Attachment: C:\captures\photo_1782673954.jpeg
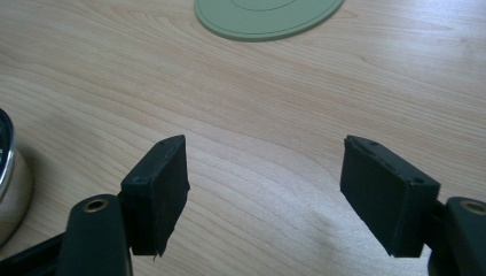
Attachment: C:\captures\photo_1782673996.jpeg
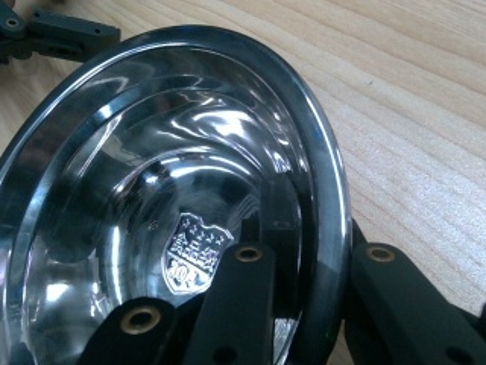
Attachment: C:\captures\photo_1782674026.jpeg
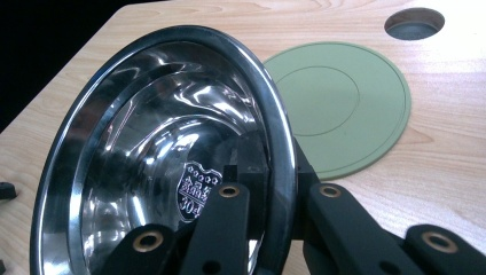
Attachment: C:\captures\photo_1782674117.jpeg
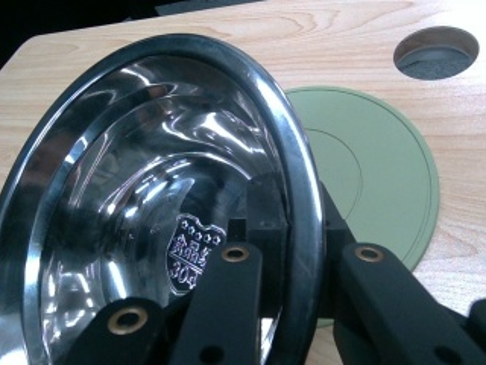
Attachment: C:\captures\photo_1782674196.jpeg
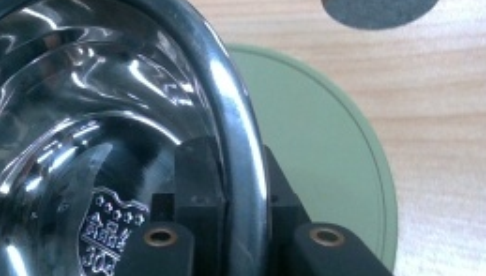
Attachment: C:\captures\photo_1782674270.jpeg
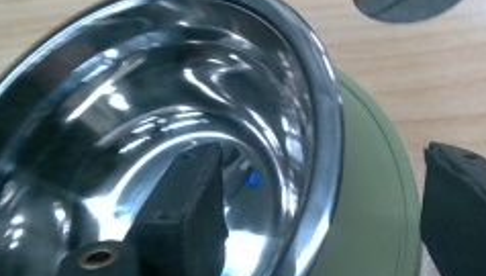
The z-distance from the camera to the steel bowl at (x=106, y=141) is 18 cm.
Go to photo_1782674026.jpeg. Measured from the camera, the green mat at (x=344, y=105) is 22 cm away.
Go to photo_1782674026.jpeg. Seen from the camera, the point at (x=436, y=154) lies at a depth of 18 cm.
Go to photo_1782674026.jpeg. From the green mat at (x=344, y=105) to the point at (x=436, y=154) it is 8 cm.
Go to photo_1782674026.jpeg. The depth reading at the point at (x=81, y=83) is 41 cm.
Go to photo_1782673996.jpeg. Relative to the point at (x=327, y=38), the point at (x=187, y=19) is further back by 4 cm.
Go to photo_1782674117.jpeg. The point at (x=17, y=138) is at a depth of 36 cm.
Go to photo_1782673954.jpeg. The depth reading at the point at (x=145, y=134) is 20 cm.
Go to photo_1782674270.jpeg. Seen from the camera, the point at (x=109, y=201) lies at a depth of 18 cm.
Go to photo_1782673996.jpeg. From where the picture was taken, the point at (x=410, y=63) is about 12 cm away.
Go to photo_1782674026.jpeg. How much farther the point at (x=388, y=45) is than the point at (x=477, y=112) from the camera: 6 cm.
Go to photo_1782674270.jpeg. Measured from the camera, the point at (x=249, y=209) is 14 cm away.
